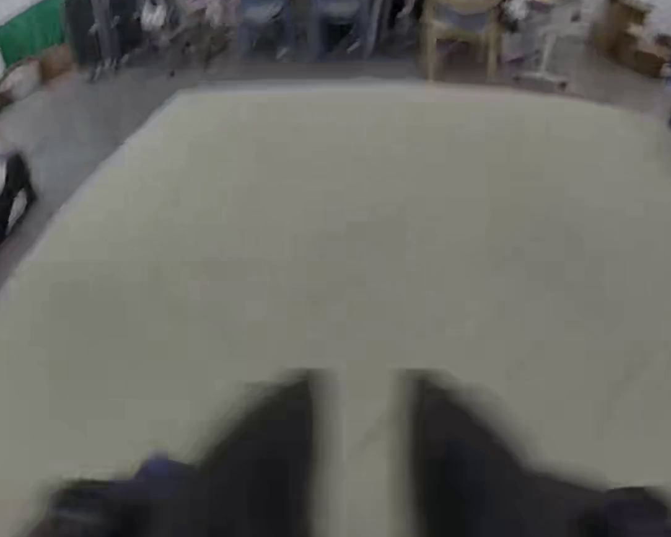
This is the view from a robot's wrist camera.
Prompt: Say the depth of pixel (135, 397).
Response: 449 mm

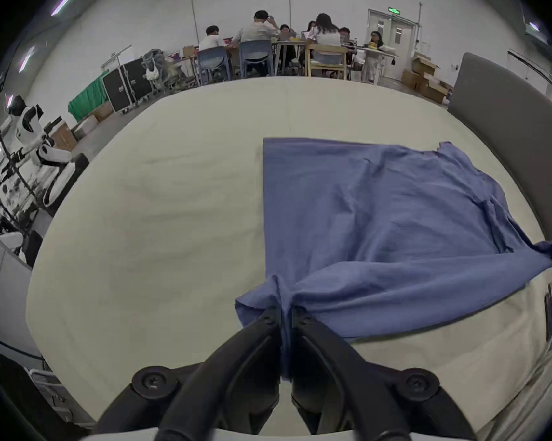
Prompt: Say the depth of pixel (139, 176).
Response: 384 mm

